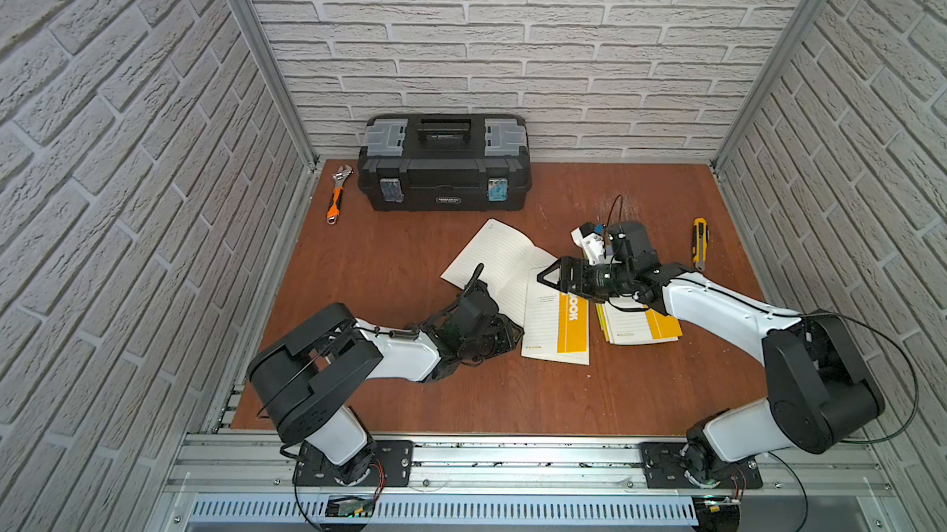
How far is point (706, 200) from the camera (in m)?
1.149
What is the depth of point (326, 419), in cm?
47.0
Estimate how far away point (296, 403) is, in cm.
44.2
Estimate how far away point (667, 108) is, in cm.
113.2
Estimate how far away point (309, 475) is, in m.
0.741
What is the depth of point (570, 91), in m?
1.104
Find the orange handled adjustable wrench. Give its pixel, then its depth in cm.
(334, 205), 110.9 cm
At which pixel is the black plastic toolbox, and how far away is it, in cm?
(407, 162), 98.0 cm
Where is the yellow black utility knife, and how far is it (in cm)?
(700, 226), 107.4 cm
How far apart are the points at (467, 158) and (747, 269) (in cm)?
71.2
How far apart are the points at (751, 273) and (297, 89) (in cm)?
120.0
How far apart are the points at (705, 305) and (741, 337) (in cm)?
5.9
